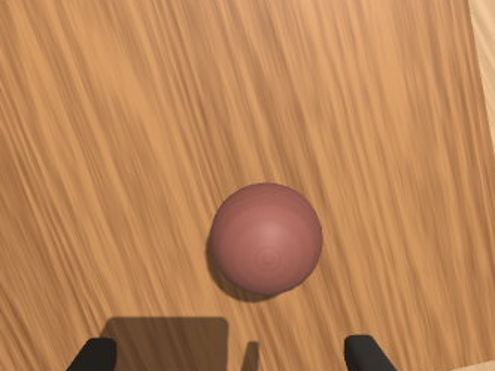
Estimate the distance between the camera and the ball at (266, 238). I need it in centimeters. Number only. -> 21.8
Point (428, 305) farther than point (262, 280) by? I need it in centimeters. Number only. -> 6.1
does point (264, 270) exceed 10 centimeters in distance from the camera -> yes
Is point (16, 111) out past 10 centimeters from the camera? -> yes
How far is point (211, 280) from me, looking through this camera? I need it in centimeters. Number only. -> 28.2
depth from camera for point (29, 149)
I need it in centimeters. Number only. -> 26.5
